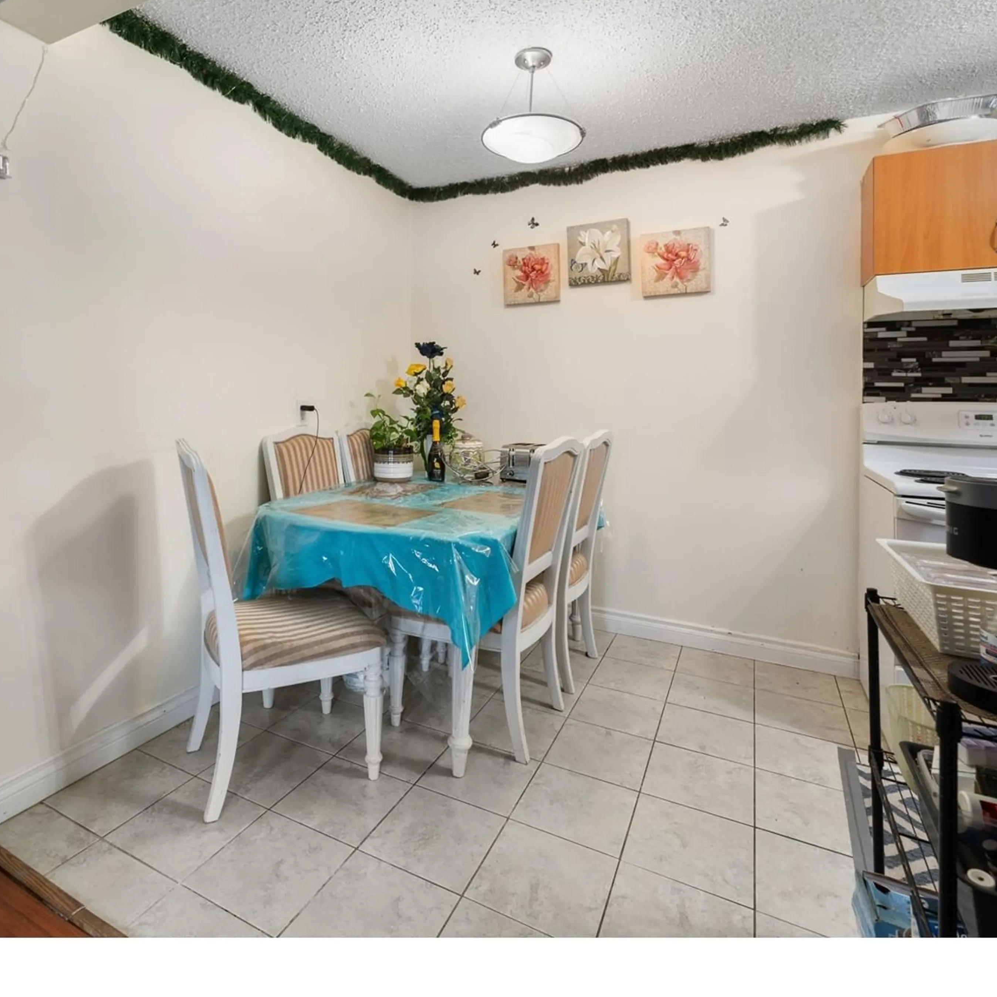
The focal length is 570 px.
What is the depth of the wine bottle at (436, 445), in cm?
266.0
